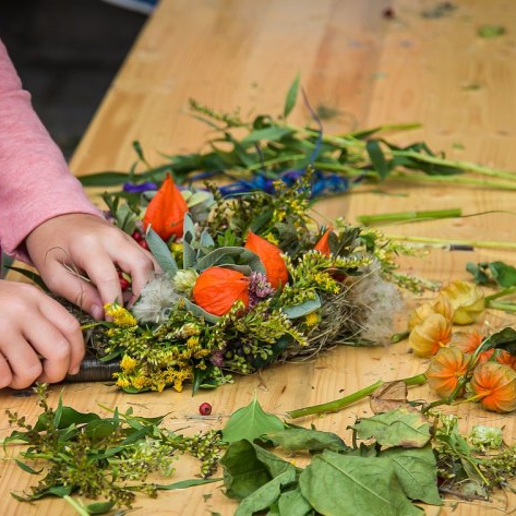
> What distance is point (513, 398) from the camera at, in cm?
110.0 centimeters
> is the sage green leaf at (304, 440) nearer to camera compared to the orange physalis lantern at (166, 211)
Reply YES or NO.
YES
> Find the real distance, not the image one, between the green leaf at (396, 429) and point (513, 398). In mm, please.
105 millimeters
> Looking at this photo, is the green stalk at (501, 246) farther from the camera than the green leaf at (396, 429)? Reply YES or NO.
YES
